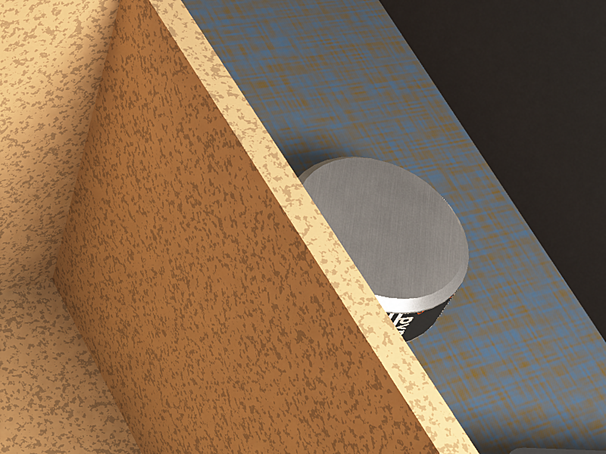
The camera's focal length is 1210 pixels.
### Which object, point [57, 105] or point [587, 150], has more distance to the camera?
Point [587, 150].

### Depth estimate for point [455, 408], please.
20.4 inches.

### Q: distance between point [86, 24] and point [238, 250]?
3.6 inches.

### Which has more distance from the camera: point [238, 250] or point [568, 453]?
Point [568, 453].

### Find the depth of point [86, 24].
15.0 inches.

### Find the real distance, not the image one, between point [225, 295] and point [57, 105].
3.7 inches.

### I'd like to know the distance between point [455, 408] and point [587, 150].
7.8 inches.

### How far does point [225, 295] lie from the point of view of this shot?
14.5 inches.

